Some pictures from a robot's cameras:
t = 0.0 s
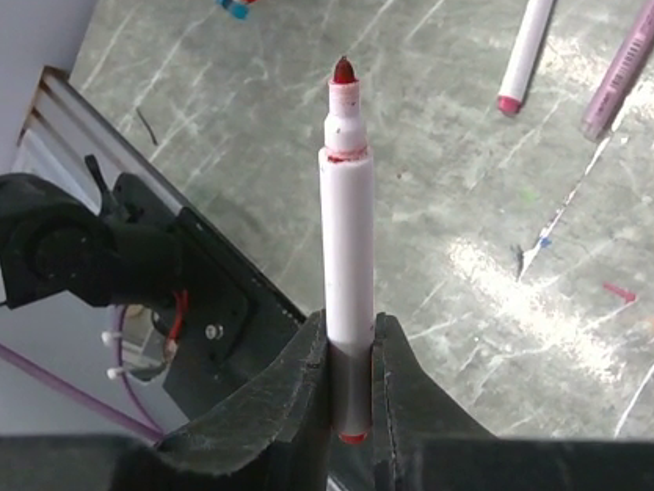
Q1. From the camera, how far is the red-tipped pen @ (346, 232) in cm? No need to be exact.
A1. 11

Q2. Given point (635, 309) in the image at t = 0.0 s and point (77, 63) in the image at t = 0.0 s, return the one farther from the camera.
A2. point (77, 63) in the image at t = 0.0 s

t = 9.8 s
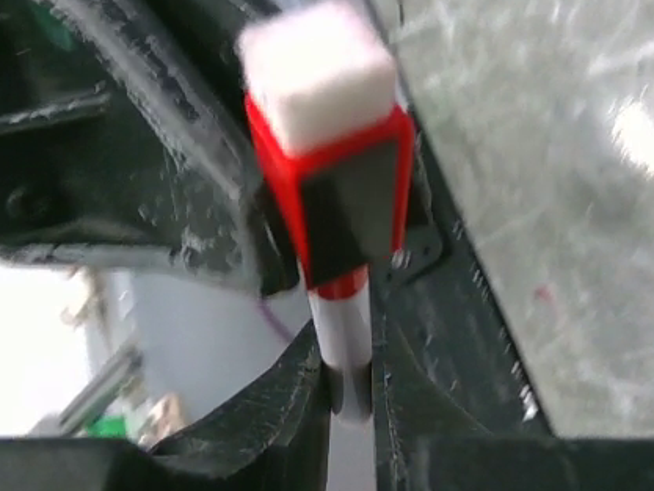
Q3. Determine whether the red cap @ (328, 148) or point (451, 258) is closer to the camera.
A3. red cap @ (328, 148)

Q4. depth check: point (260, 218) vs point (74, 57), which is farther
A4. point (74, 57)

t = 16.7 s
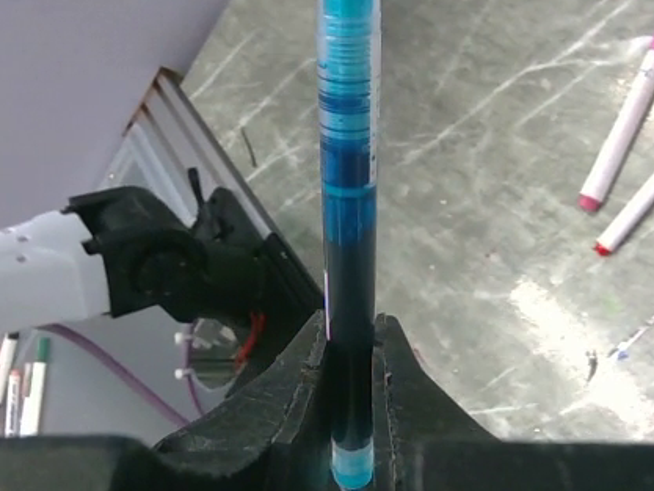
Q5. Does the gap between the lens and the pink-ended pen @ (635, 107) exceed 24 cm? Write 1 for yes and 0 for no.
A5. 1

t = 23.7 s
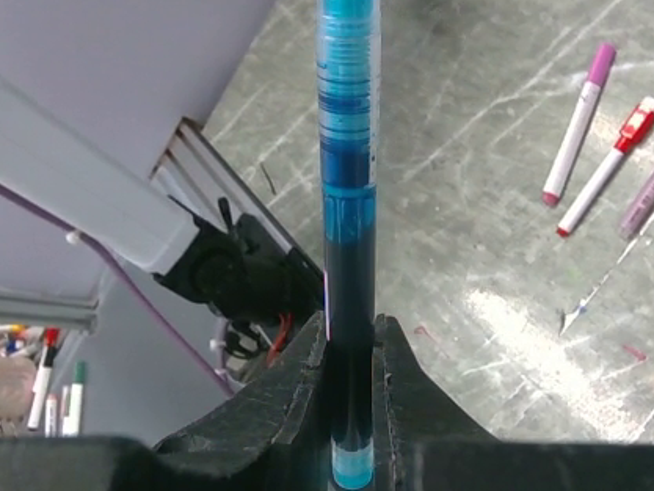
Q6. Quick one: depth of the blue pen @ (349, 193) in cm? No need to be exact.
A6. 10

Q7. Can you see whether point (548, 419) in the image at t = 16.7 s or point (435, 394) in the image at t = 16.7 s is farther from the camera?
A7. point (548, 419) in the image at t = 16.7 s

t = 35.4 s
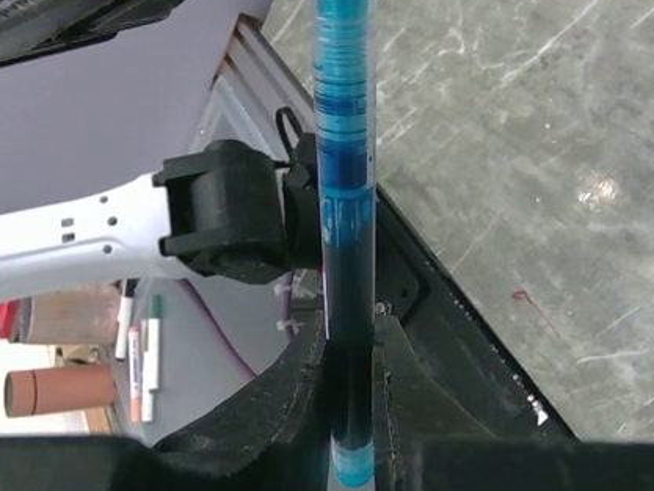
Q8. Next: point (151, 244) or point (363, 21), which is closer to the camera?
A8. point (363, 21)

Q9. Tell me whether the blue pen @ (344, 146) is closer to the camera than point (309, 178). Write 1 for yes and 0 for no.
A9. 1

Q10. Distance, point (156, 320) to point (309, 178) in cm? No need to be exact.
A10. 36

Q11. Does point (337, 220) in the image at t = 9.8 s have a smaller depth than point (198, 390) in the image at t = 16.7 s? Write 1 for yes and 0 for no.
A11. 1

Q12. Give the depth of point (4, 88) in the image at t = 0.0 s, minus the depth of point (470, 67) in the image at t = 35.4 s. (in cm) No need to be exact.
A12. 24

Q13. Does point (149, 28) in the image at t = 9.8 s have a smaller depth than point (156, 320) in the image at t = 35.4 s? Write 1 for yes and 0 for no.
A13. 1

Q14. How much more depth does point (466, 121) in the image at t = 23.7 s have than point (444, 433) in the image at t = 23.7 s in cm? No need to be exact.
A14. 44

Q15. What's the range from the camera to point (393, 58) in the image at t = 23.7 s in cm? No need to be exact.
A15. 58

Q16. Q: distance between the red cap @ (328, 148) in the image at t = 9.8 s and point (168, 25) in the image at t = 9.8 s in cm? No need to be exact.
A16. 4

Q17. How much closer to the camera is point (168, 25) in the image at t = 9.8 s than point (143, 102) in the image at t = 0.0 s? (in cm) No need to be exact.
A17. 47

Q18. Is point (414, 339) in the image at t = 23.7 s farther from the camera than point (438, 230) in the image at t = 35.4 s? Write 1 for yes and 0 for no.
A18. 1

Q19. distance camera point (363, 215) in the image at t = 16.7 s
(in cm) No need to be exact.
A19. 11

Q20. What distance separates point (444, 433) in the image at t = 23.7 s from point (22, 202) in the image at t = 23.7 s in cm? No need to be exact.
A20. 45

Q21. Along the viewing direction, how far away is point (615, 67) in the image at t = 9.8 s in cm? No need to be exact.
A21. 34

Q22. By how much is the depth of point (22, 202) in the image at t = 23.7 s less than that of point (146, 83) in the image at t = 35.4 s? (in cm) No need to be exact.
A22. 21

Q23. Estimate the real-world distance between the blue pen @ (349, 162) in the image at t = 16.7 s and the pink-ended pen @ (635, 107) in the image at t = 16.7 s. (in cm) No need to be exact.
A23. 29

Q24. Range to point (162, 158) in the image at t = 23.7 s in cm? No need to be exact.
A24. 82

